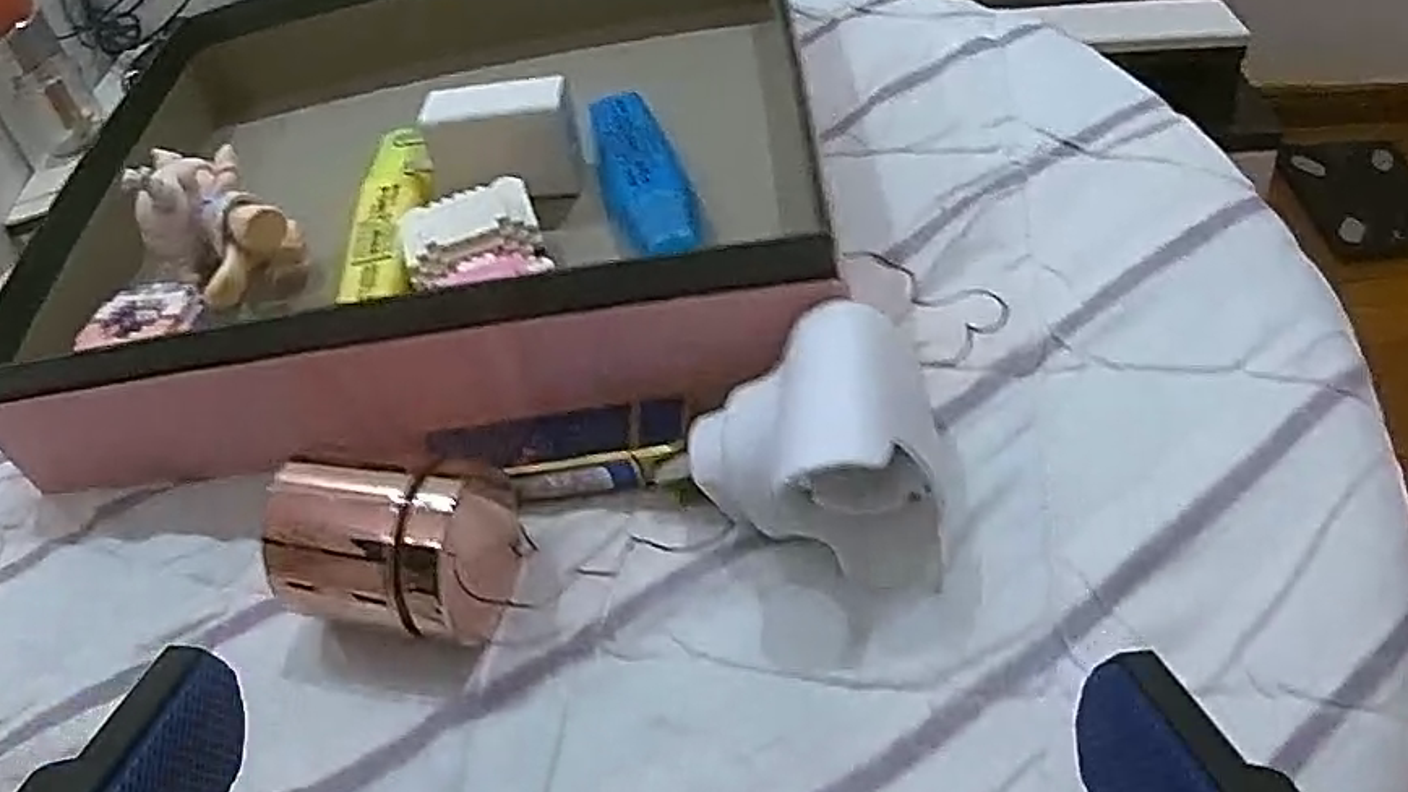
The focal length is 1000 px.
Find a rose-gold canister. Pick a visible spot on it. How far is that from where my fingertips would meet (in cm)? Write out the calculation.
Where the fingertips would meet: at (663, 654), depth ≈ 12.9 cm
Rose-gold canister: at (396, 550), depth ≈ 22.1 cm
Ahead = object depth − fingertip depth = 22.1 − 12.9 = 9.2 cm
Right of the fingertips ≈ -6.0 cm
Down from the fingertips ≈ 0.3 cm
Straight-line distance = √(ahead² + right² + down²) = √(9.2² + (-6.0)² + 0.3²) = 11.0 cm
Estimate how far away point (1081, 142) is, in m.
0.322
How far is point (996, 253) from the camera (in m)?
0.294
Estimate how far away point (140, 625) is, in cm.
26.2
